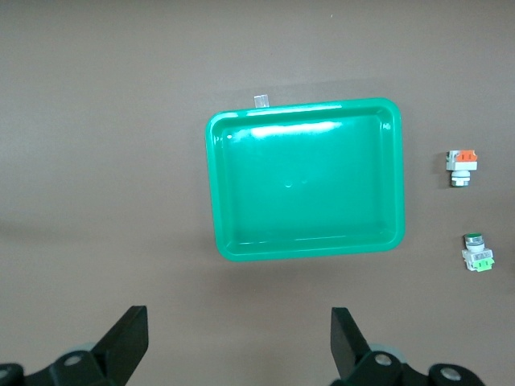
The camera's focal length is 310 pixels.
Q1. How far should the hand move laterally to line up with the green tray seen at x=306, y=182?
A1. Right: 9.5 cm

Q2. How far does the arm still need to advance before the fingertips are even with the green tray?
A2. 40.9 cm

Q3. What up/down adjustment of the end effector, in its own frame, centers it on the green tray?
A3. Up: 5.1 cm

